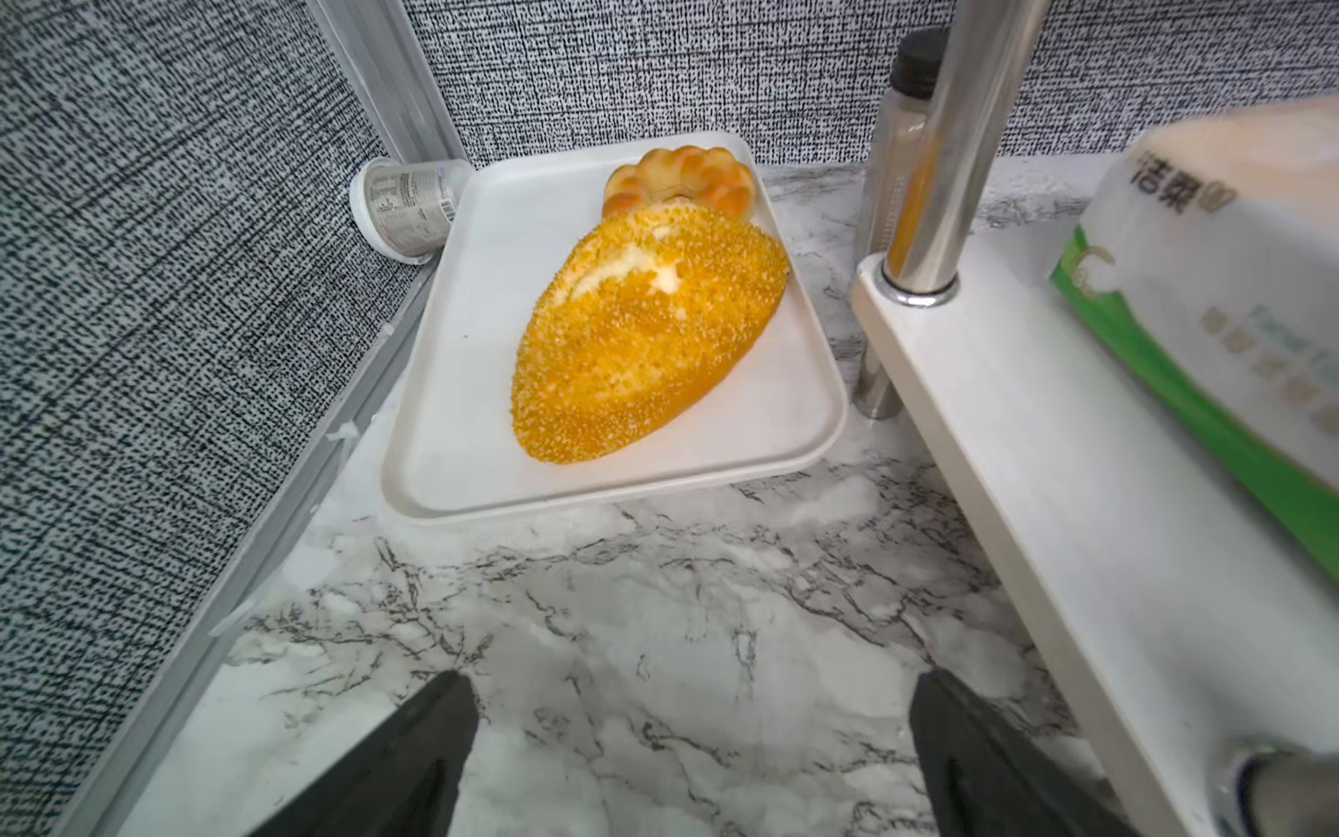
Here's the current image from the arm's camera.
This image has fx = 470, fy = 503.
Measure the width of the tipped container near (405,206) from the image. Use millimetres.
74 mm.
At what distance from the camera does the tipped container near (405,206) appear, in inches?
13.5 in.
